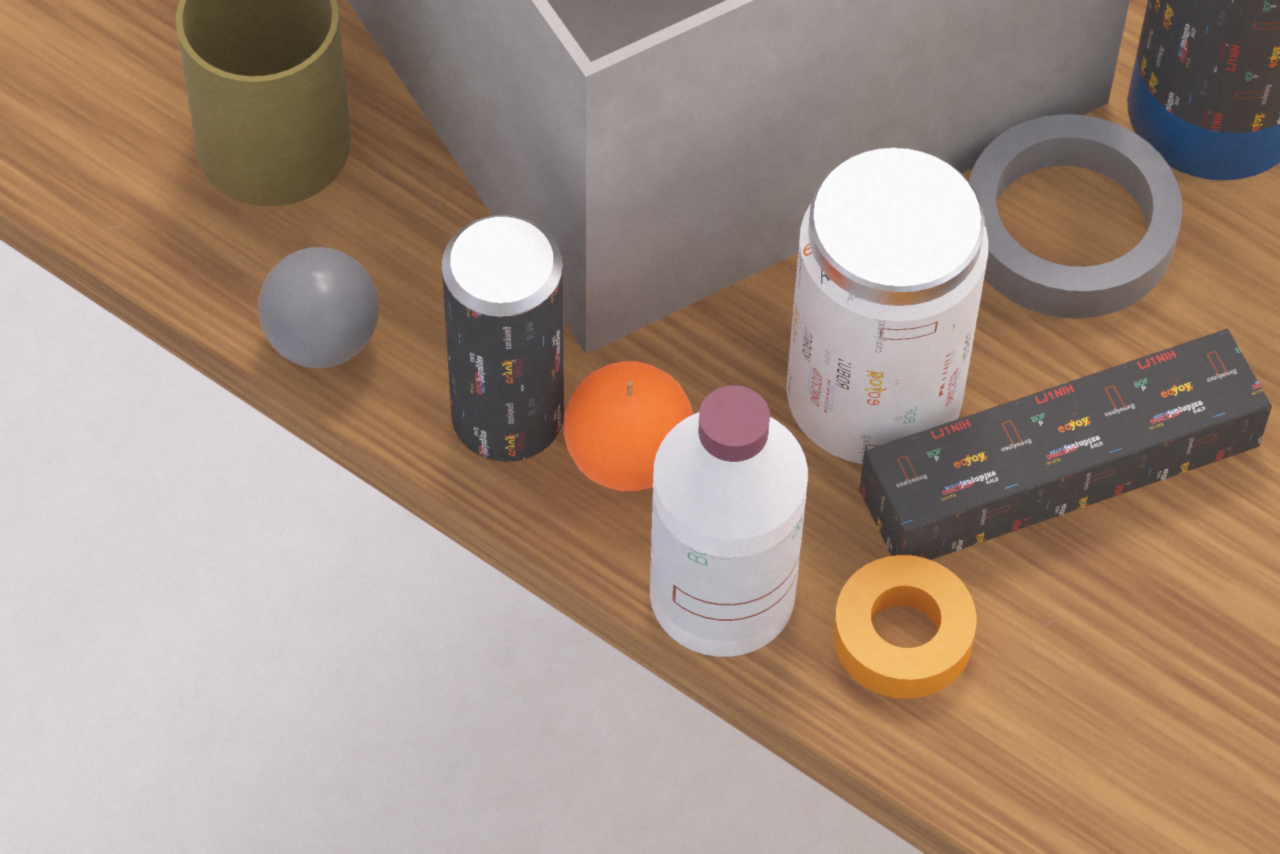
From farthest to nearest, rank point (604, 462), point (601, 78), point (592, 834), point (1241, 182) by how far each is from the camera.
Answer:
point (592, 834) → point (1241, 182) → point (604, 462) → point (601, 78)

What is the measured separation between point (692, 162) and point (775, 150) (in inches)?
1.97

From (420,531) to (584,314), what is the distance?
102.6 cm

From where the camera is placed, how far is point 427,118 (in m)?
1.770

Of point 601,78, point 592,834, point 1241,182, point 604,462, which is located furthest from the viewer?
point 592,834

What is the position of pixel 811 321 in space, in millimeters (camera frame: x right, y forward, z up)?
(77, 1594, 47)

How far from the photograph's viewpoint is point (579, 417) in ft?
5.343

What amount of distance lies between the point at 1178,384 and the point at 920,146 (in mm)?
174

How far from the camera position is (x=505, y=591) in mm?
2655

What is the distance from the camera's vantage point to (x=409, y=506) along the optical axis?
1.682 meters

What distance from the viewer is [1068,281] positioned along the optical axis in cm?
169.7

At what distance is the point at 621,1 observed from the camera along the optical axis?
1.807 meters

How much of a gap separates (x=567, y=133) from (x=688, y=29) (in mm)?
81

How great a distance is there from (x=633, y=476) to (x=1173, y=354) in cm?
25.9

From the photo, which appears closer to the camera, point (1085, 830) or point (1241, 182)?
point (1085, 830)

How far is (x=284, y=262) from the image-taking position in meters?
1.666

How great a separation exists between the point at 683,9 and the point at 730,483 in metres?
0.374

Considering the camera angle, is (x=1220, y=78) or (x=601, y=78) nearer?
(x=601, y=78)

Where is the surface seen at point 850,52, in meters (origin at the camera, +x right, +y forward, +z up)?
(0.095, 1.611, 0.169)

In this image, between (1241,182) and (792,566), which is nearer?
(792,566)

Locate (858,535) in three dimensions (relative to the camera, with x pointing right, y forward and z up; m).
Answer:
(0.101, 1.651, -0.050)

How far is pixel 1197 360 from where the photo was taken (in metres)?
1.658

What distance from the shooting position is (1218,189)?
69.09 inches
